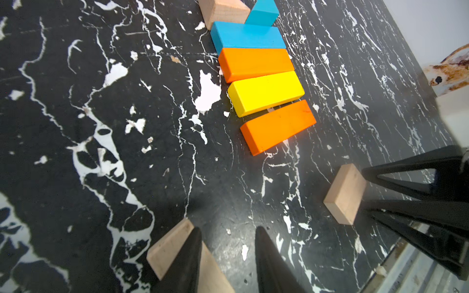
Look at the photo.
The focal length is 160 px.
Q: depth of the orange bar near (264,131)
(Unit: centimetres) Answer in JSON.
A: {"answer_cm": 15.2}
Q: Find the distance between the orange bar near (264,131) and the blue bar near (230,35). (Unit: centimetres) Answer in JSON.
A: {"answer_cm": 10.0}
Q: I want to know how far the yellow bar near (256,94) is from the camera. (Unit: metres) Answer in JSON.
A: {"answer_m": 0.161}
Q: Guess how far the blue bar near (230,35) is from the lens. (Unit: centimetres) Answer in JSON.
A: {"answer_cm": 16.8}
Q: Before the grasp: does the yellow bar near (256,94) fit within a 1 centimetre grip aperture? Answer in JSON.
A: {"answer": false}
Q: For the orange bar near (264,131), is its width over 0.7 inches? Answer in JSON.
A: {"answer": true}
